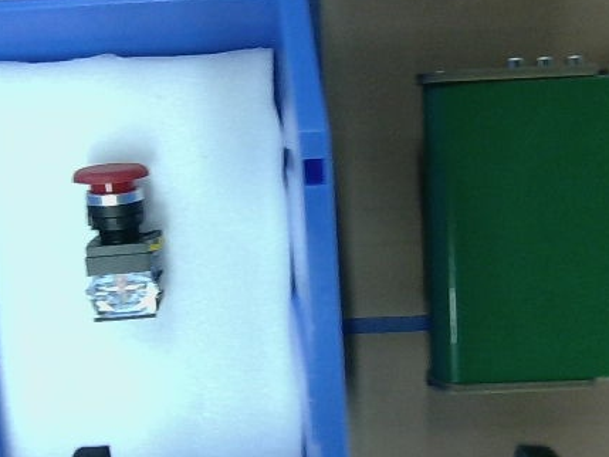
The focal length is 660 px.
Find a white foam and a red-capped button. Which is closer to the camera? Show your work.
White foam: at (189, 391), depth ≈ 37.1 cm
Red-capped button: at (108, 178), depth ≈ 32.0 cm
Compare the depths: 32.0 < 37.1
Answer: red-capped button
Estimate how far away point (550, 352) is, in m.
0.333
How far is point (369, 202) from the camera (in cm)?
38.7
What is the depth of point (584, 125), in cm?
31.5
